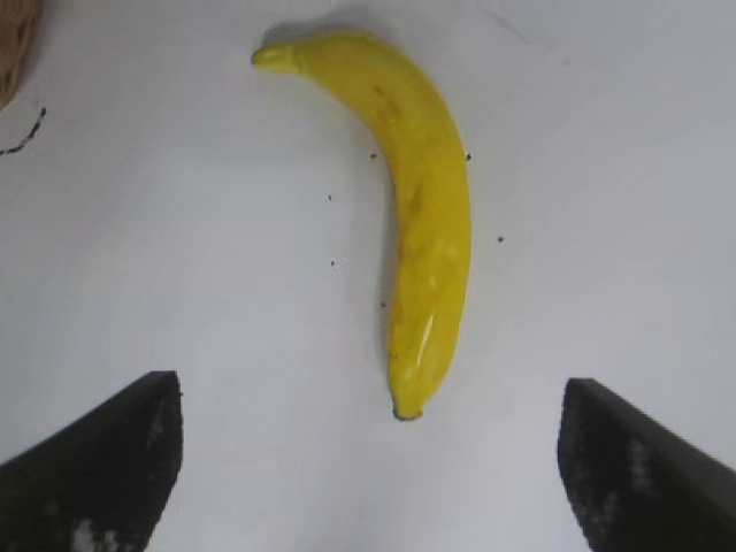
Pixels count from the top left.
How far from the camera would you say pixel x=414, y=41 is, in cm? 29.5 centimeters.
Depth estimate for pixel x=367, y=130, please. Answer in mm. 297 millimeters.
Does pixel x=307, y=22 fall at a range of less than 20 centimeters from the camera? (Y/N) N.
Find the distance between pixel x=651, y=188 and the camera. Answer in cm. 29.2 centimeters.
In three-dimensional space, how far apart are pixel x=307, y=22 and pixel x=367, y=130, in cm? 6.1 centimeters.
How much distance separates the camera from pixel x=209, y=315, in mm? 304 millimeters.
